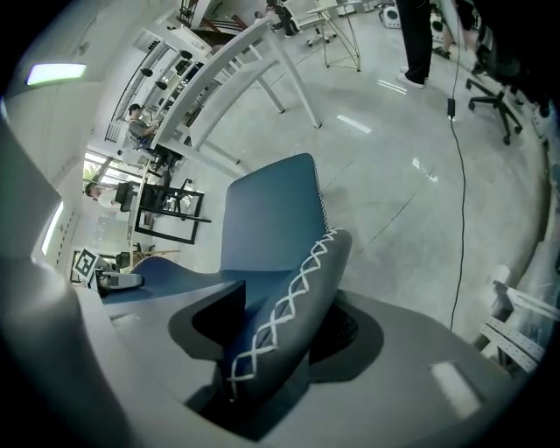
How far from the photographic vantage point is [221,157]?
4.935 ft

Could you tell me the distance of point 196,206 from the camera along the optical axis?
1533 millimetres

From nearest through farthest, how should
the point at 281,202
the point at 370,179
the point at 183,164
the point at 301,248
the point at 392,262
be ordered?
the point at 301,248, the point at 281,202, the point at 392,262, the point at 370,179, the point at 183,164

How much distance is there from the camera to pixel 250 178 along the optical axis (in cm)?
48.3

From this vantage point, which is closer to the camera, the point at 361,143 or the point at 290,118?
the point at 361,143

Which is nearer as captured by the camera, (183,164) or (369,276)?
(369,276)

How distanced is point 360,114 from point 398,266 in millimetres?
1008

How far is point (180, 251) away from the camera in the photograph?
5.781ft

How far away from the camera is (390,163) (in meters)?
0.59

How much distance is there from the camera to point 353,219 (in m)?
0.68

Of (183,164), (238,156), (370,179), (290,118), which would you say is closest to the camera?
(370,179)

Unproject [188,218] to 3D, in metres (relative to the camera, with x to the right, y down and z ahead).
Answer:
(-0.896, -0.040, 1.191)

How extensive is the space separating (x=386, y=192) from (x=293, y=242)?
66.4 cm

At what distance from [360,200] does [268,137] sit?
970 mm

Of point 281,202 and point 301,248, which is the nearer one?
point 301,248

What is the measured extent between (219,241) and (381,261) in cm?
131.1

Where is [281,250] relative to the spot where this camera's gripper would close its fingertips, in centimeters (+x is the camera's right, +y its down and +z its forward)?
(1.5, 1.2, 19.3)

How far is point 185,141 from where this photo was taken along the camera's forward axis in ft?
8.33

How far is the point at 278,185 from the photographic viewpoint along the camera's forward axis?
1.369ft

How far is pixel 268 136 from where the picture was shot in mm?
1112

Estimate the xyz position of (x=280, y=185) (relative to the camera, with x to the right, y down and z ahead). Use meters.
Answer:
(0.009, -0.119, 0.413)

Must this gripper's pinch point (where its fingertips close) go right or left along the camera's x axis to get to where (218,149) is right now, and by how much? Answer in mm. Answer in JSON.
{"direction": "left", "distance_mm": 532}

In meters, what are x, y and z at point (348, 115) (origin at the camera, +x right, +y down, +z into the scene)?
(0.517, -0.780, 0.740)

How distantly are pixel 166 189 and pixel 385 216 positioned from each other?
1907 millimetres

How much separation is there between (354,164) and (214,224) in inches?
53.29

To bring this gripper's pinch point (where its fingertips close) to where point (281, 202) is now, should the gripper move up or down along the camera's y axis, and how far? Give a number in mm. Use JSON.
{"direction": "up", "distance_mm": 113}

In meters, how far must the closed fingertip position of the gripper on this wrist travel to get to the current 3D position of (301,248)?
0.17
